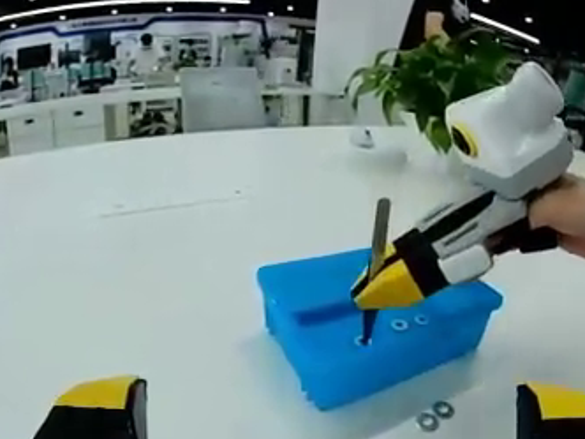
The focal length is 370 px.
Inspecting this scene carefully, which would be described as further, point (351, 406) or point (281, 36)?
point (281, 36)

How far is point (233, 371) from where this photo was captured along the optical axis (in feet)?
0.857

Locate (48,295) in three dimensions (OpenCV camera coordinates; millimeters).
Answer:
(-258, 80, 323)

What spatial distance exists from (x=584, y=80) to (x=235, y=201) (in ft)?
5.935

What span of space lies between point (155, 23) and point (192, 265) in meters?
5.337

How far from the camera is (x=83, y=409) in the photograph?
78mm

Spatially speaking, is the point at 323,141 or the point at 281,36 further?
the point at 281,36

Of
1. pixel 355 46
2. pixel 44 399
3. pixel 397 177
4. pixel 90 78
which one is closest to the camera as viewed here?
pixel 44 399

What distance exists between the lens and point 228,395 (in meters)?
0.238

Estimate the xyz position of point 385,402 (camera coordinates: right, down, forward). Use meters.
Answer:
(0.061, 0.129, 0.232)

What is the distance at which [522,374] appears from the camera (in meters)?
0.240

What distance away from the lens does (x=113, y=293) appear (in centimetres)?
33.9

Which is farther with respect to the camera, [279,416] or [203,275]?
[203,275]

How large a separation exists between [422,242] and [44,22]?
6111mm

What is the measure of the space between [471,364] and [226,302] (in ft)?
0.734

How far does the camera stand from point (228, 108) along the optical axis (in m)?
1.768

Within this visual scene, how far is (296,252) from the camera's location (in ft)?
1.419

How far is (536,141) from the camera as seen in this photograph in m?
0.186

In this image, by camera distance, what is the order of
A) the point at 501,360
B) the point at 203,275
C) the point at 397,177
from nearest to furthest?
the point at 501,360
the point at 203,275
the point at 397,177

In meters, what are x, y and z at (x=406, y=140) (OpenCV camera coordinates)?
(0.354, -0.248, 1.106)

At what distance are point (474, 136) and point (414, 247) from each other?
0.282 ft

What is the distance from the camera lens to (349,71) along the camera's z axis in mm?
2992

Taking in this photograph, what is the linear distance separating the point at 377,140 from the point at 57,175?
88.4cm
